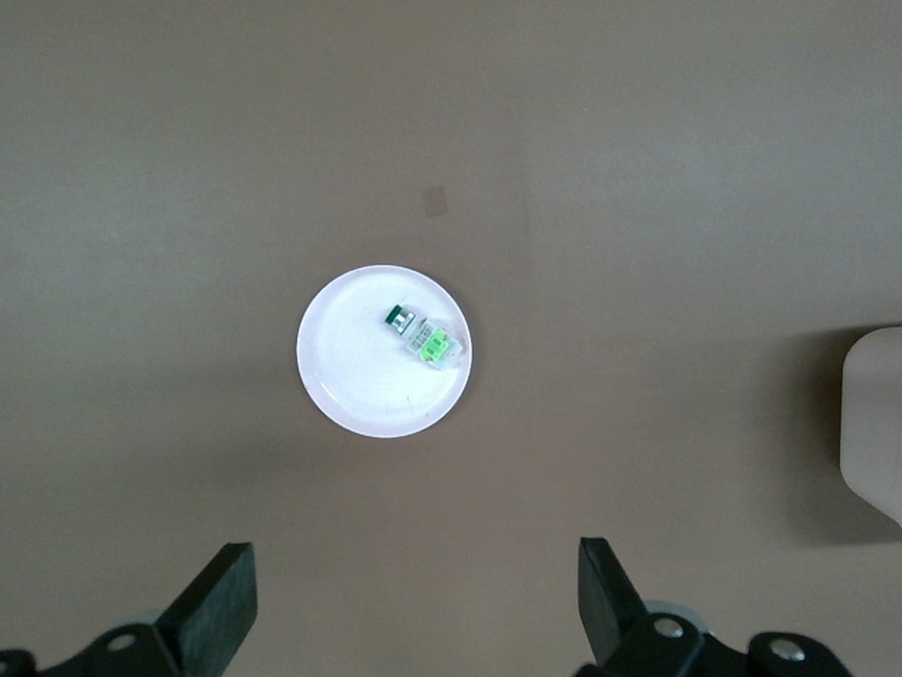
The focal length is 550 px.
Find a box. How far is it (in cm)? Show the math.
Pixel: (877, 423)
Endpoints: (870, 333), (870, 504)
Apparent size = 504 - 333 = 171 px
True size ~ 17.7 cm
Distance = focal length * true size / apparent size = 550 * 17.7 / 171 = 56.9 cm
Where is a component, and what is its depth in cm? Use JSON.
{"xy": [423, 337], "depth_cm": 56.2}
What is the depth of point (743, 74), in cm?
55.3
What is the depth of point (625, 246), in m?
0.576
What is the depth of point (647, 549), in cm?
62.4
